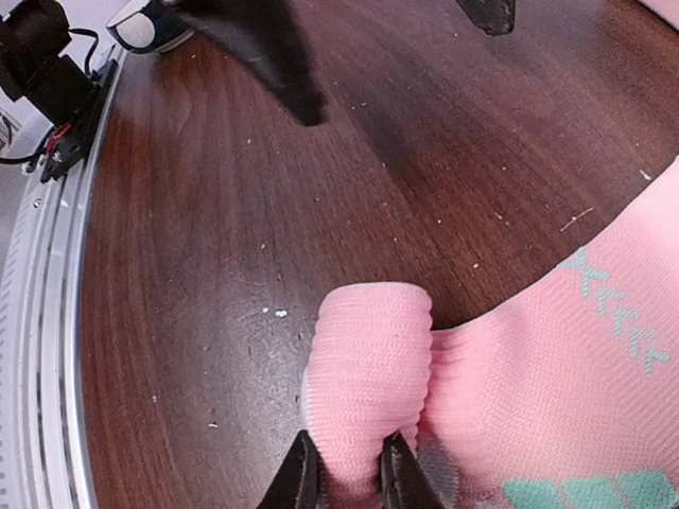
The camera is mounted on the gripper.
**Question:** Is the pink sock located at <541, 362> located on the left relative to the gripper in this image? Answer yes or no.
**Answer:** No.

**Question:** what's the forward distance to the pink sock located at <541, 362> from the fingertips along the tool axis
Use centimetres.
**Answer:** 0.6

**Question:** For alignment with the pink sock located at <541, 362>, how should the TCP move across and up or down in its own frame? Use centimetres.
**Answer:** 5.4 to the right; 2.3 up

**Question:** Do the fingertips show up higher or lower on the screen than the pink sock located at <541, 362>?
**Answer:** Lower.

